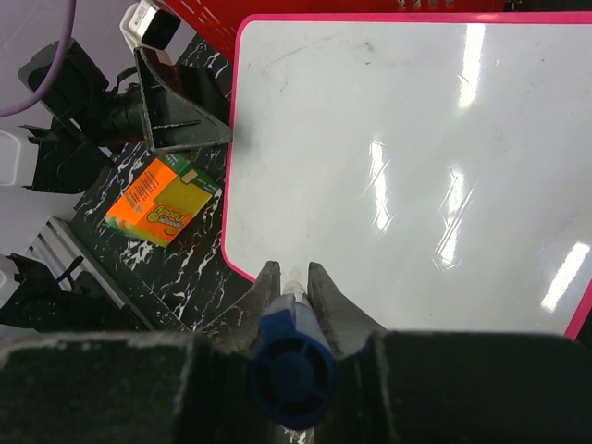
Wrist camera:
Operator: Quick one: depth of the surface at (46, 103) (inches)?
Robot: 14.4 inches
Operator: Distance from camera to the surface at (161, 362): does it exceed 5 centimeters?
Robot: Nope
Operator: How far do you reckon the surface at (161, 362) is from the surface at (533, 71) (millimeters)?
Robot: 253 millimeters
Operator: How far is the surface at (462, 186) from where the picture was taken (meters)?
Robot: 0.247 meters
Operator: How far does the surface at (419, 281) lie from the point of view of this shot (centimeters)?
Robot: 28.4 centimeters
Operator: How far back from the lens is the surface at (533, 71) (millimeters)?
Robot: 209 millimeters
